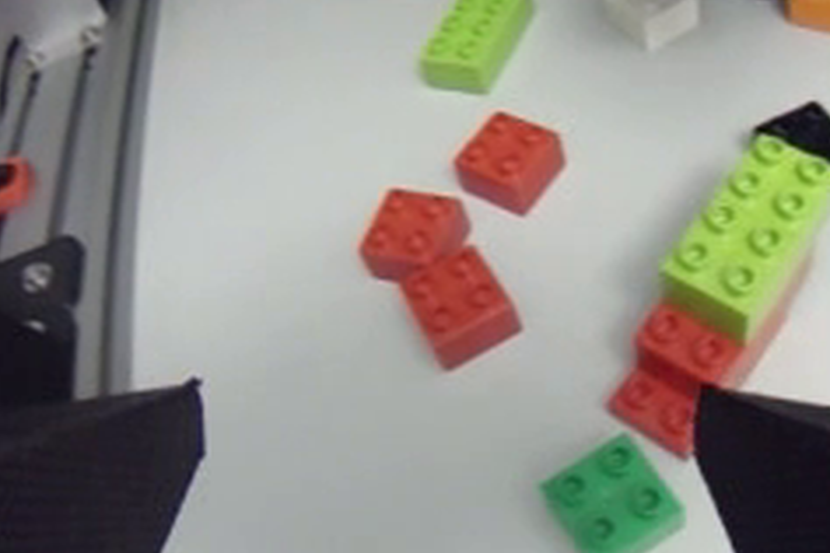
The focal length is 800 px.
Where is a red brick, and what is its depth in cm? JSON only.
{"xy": [509, 159], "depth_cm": 30.6}
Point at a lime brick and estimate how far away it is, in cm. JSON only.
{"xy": [471, 47], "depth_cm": 35.5}
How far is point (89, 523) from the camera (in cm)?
7.4
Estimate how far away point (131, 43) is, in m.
0.43
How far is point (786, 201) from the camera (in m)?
0.23
